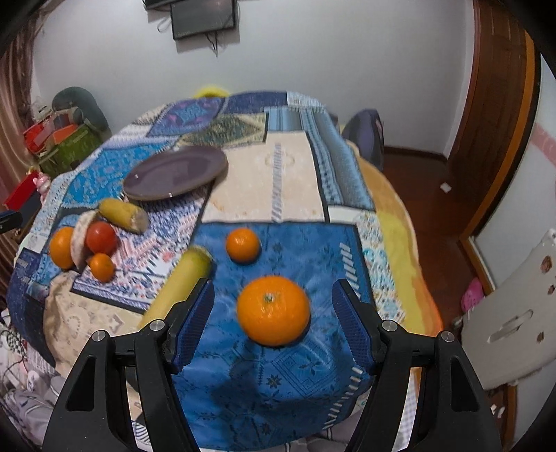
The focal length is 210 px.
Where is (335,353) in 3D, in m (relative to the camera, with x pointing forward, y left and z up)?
(0.166, -0.058, -0.111)

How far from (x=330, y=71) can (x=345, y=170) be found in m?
1.22

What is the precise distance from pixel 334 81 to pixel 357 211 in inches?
52.03

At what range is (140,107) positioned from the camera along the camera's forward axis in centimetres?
115.3

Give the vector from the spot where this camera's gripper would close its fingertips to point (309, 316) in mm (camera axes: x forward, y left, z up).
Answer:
(60, -34, -45)

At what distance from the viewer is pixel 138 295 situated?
196mm

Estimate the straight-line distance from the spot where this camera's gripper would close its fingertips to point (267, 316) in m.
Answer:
0.04

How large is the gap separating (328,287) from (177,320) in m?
0.17

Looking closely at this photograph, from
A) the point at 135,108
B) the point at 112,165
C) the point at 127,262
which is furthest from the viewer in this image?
the point at 135,108

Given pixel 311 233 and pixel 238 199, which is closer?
pixel 311 233

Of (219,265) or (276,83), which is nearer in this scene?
(219,265)

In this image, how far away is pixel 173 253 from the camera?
0.24 metres

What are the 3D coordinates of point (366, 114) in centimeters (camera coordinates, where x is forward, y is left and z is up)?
(117.6, -62.7, 77.0)

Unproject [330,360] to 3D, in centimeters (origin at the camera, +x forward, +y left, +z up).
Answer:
(16.3, -5.3, -11.7)

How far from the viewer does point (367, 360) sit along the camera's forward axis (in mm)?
58

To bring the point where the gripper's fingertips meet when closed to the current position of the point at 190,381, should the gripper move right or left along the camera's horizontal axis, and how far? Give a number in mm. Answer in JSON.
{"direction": "left", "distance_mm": 70}

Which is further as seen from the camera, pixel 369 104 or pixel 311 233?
pixel 369 104

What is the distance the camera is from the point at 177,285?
18.5 cm

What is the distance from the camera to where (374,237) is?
0.861 ft

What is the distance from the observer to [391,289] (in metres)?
0.22

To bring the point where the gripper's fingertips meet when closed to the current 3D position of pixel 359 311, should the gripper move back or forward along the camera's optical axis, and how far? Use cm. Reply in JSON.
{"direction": "back", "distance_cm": 5.1}

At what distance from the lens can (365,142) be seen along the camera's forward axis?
1217 millimetres

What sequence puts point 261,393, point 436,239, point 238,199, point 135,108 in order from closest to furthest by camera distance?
point 261,393, point 238,199, point 436,239, point 135,108

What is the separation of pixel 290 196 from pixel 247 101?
0.46 meters

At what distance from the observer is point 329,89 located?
118.3 centimetres

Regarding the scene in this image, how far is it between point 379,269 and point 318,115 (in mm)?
461

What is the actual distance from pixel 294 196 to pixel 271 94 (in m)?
0.48
